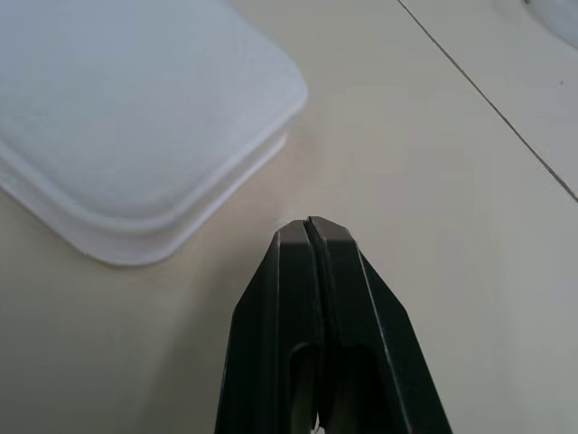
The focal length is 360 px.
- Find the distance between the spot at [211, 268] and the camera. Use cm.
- approximately 9.9 cm
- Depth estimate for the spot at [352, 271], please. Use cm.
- approximately 6.6 cm
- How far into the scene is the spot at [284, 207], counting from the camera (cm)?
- approximately 11.6 cm
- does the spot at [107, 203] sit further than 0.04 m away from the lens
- yep
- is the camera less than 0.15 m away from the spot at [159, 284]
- yep
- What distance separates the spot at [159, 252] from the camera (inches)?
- approximately 3.7 in
